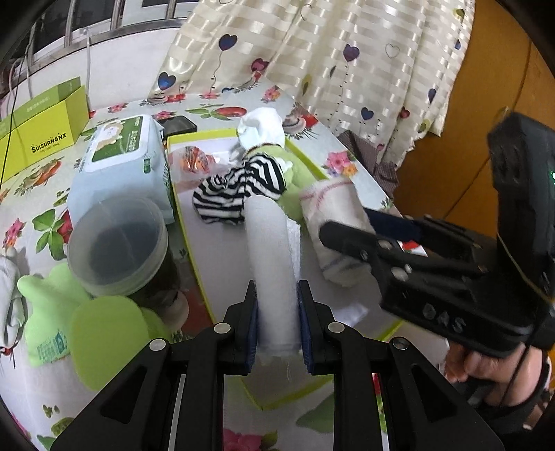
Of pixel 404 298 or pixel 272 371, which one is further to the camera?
pixel 272 371

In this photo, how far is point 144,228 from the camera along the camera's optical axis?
0.359 feet

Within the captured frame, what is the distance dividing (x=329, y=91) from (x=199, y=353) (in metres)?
0.74

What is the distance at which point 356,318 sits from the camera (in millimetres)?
159

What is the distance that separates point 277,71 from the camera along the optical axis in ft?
1.46

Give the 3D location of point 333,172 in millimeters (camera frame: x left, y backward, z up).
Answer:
(-82, -292, 86)

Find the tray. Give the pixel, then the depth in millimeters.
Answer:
[222,263], 166 millimeters

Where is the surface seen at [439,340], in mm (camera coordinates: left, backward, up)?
(-177, -158, -116)

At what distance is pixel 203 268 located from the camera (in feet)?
0.52

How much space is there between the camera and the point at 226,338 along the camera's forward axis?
0.07 meters

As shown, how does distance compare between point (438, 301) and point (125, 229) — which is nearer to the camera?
point (438, 301)

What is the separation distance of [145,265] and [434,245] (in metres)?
0.19

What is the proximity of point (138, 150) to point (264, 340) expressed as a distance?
17.3 cm

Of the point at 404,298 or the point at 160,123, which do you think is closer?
the point at 404,298

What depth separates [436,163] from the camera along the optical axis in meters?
0.66

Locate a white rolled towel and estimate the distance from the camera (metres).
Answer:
[272, 256], 0.110 metres

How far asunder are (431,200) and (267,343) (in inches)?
36.95

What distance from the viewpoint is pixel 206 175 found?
196 millimetres

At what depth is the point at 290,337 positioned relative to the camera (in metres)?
0.09
